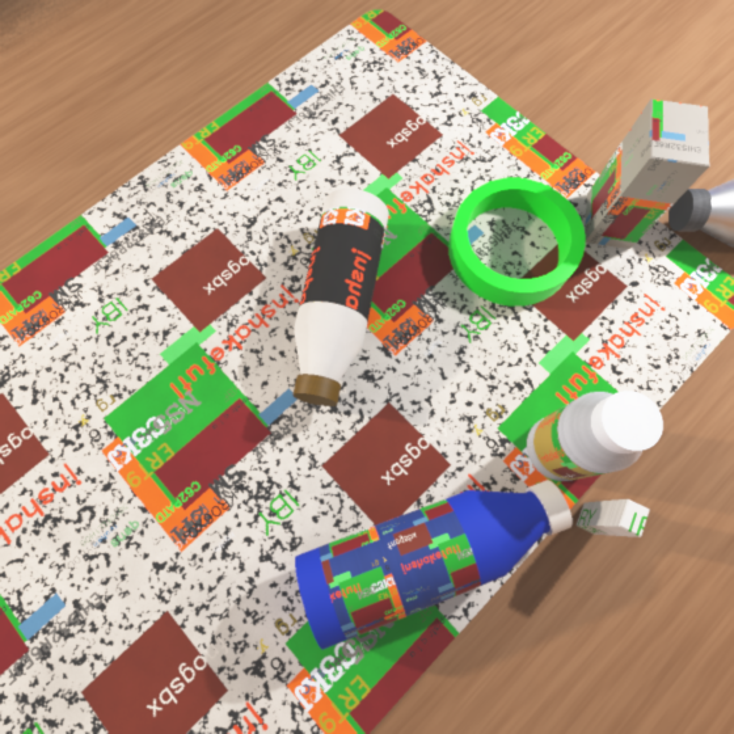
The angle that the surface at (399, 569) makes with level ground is 2°.
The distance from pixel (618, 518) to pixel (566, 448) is 4.7 cm.
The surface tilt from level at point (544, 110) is 0°.
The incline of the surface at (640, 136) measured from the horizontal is 90°.
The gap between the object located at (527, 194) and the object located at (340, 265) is 4.9 cm.
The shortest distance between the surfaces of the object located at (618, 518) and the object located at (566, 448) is 1.6 cm.
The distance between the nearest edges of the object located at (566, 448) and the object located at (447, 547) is 0.9 cm.
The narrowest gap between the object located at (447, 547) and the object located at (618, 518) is 1.6 cm.
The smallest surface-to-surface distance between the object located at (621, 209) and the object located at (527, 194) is 1.0 cm.
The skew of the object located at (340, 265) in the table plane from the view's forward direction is 10°.
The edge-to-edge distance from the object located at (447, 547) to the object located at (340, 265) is 8.0 cm.
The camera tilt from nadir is 17°.
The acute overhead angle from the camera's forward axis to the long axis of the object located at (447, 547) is 70°.
